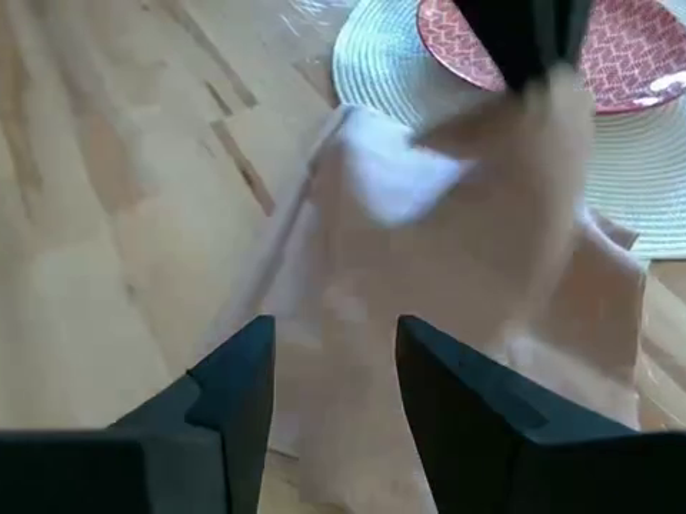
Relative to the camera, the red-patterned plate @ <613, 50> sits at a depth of 385 millimeters.
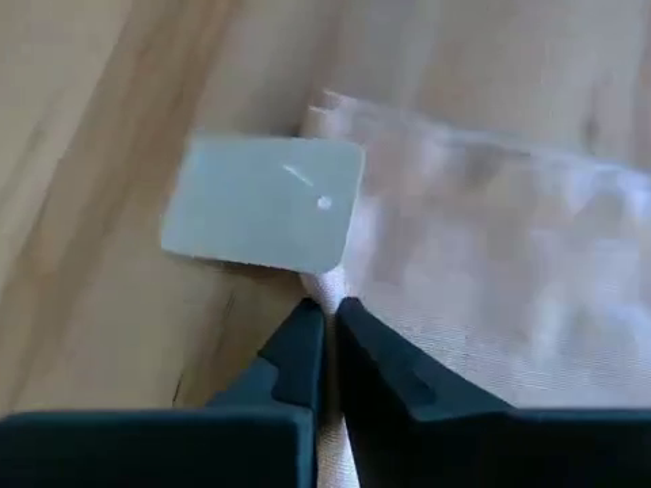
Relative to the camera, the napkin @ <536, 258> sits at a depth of 130 millimeters.
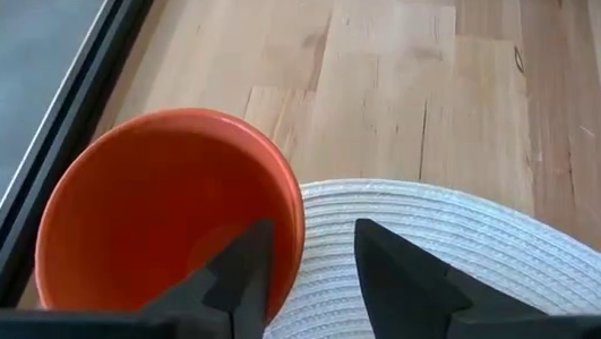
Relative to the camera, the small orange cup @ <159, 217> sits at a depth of 140 millimeters.
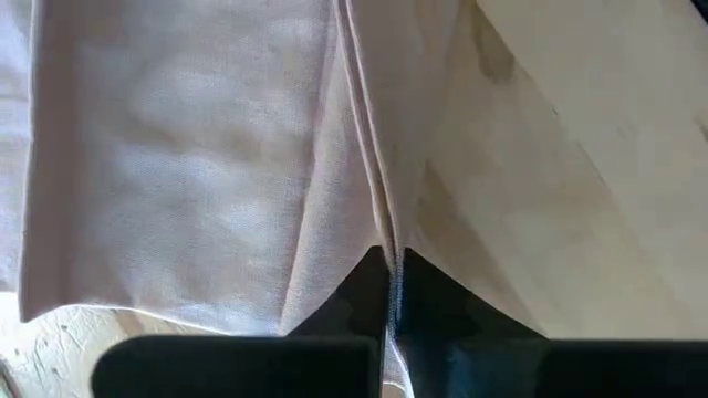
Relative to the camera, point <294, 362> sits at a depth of 34 millimeters.
